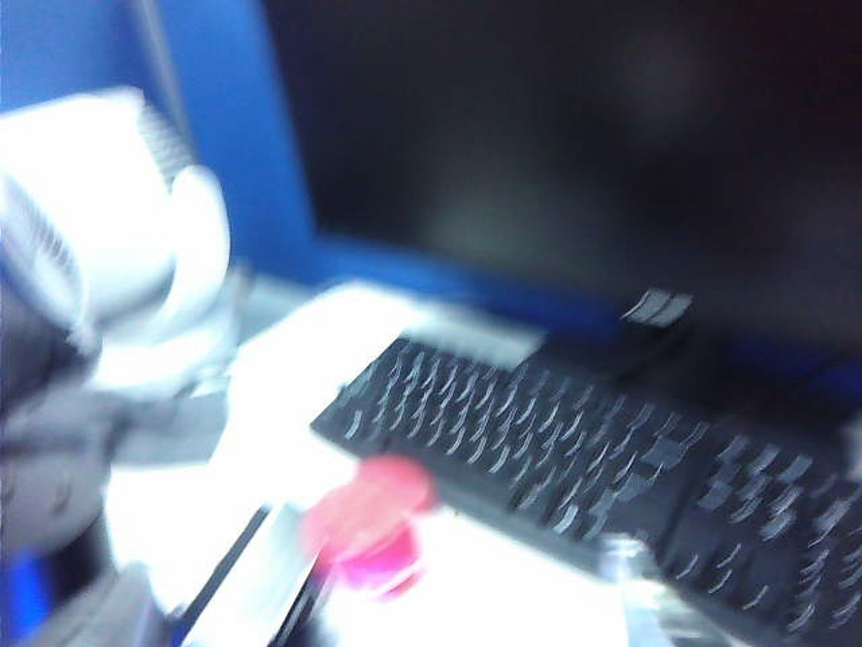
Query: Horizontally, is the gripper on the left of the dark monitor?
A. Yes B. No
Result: A
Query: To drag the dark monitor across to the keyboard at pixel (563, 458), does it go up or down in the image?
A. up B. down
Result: B
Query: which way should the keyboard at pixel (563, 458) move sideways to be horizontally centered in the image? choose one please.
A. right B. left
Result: B
